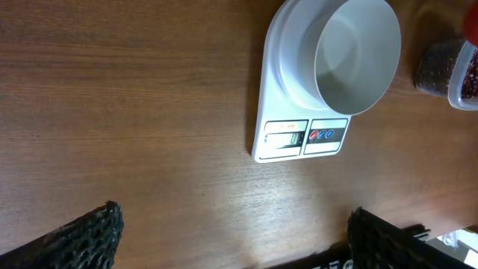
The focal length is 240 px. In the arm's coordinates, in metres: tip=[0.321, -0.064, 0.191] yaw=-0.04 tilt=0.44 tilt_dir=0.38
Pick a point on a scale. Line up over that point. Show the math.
Scale: pixel (301, 128)
Where the gripper would land: (168, 117)
Gap right in the picture ≈ 0.171 m
Gap up in the picture ≈ -0.024 m
Picture right, in the arm's axes = (cos(yaw), sin(yaw)) = (cos(-0.04), sin(-0.04)) = (0.999, -0.040)
Picture up, in the arm's axes = (-sin(yaw), cos(yaw)) = (0.040, 0.999)
Move = gap right × picture right + gap up × picture up = 0.171 × (0.999, -0.040) + (-0.024) × (0.040, 0.999) = (0.170, -0.031) m
Goal = tip + move = (0.321, -0.064) + (0.170, -0.031) = (0.491, -0.095) m
Distance to move = √(0.170² + (-0.031)²) = 0.173 m
Lined up before moving (within 0.02 m)? 0.173 ≥ 0.02, so no
